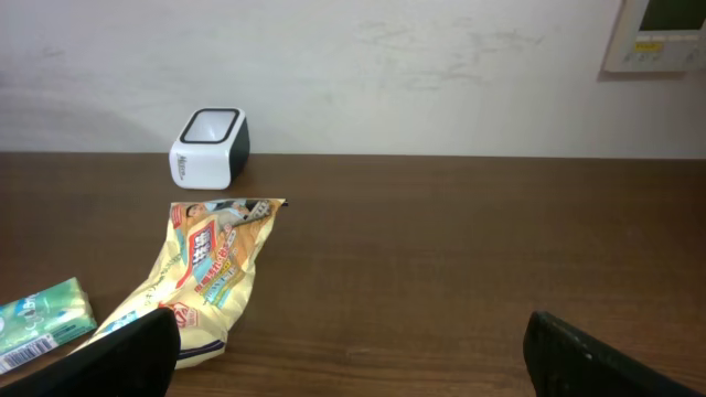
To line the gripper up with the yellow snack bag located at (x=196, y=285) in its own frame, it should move 13 cm left and 13 cm down.
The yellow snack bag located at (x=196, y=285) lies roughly 26 cm from the fingertips.
